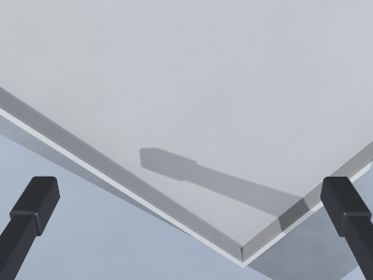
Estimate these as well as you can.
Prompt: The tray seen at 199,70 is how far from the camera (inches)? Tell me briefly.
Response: It's roughly 7.3 inches from the lens.

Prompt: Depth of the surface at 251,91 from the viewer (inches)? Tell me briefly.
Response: Around 7.5 inches.

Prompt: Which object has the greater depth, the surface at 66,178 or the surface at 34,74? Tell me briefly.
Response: I'd go with the surface at 66,178.

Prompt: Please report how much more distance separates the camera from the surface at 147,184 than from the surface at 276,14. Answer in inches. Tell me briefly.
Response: My estimate is 1.8 inches.

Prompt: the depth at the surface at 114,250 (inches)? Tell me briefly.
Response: It's 9.8 inches away.

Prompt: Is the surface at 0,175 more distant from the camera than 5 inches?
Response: yes

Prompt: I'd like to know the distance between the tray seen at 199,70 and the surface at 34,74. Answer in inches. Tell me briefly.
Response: Straight line: 3.2 inches.

